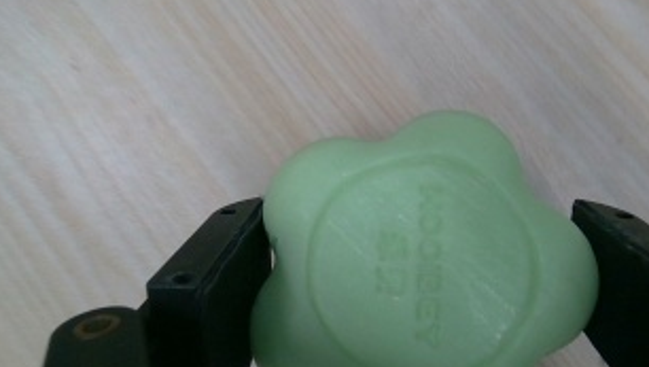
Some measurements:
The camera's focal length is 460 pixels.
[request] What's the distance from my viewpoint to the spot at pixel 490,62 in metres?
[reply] 0.129 m
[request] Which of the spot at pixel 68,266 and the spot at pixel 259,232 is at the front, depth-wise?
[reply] the spot at pixel 259,232
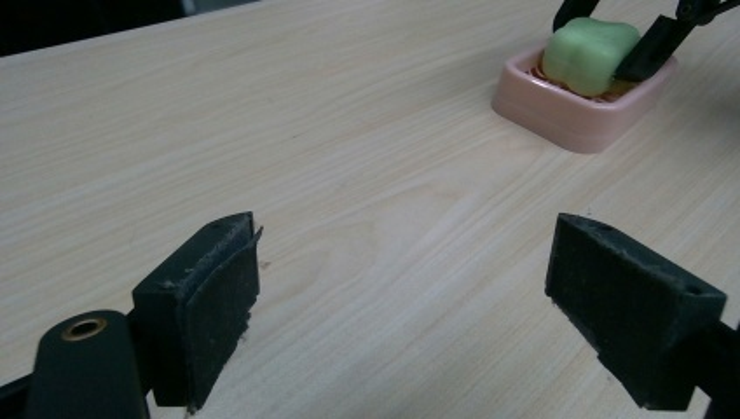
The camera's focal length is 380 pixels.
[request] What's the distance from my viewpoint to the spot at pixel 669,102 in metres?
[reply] 0.300 m
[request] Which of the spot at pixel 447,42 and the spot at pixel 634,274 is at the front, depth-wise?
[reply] the spot at pixel 634,274
